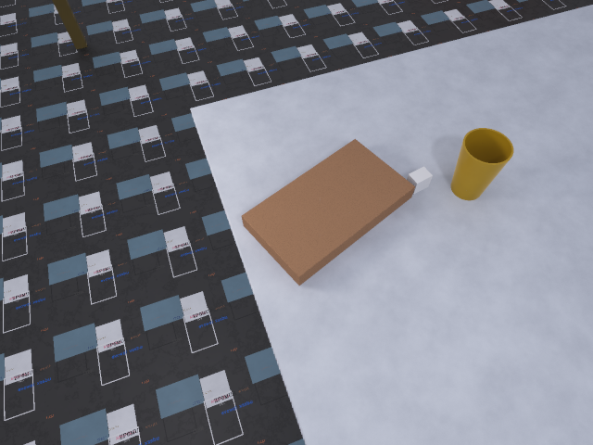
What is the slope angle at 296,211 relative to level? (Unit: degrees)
0
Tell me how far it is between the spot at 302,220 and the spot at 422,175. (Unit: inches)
8.9
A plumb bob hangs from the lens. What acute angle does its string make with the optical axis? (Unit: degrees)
33
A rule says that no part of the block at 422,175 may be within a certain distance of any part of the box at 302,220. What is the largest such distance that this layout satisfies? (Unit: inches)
0.3
